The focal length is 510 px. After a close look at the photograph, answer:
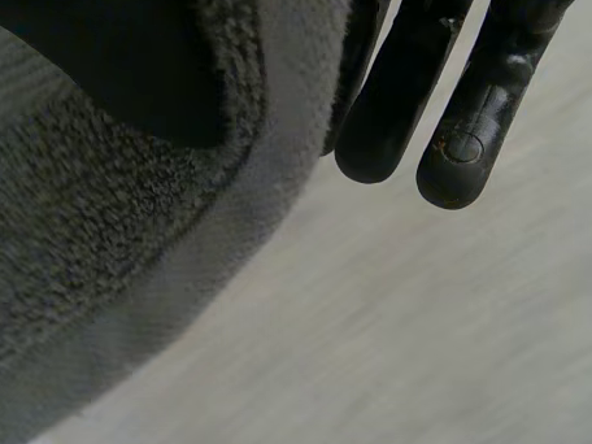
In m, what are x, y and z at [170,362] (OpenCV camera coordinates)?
(-0.136, 0.152, 0.561)

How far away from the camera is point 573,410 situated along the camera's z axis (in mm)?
563

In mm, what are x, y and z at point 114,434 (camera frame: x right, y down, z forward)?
(-193, 226, 555)

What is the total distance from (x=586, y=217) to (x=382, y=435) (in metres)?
0.334

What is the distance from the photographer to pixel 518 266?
57.4 cm

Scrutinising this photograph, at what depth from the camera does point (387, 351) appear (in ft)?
1.856

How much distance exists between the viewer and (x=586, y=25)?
23.57 inches

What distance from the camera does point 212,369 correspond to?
0.561 meters

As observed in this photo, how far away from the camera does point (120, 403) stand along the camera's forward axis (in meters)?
0.557

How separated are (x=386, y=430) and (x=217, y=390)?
0.610 ft

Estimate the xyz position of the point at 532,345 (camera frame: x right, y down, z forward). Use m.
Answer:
(0.260, 0.136, 0.568)

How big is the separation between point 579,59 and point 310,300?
0.426 m

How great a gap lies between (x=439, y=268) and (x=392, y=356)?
11.0cm

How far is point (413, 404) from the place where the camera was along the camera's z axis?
0.562 m

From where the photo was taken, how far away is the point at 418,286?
57.1 cm

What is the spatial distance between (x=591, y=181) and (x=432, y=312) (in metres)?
0.239

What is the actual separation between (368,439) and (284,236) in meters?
0.234

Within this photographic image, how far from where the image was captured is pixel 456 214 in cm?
57.9
